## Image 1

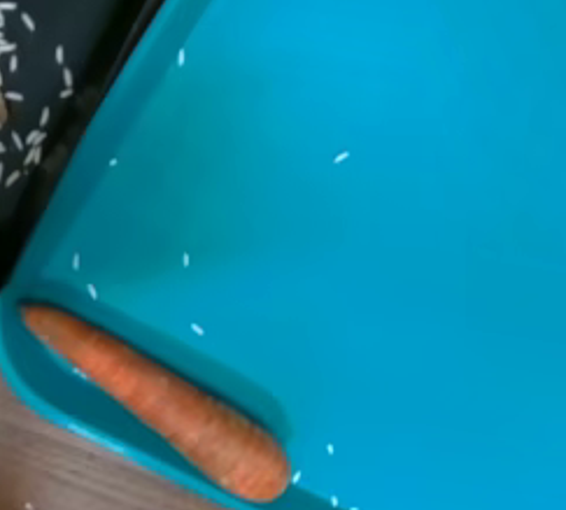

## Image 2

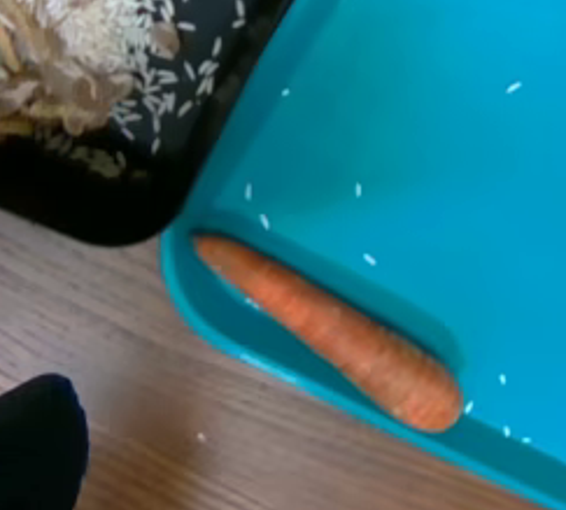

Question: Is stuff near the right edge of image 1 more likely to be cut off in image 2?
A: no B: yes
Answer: B: yes

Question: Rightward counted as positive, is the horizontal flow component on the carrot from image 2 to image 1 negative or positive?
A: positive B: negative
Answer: B: negative

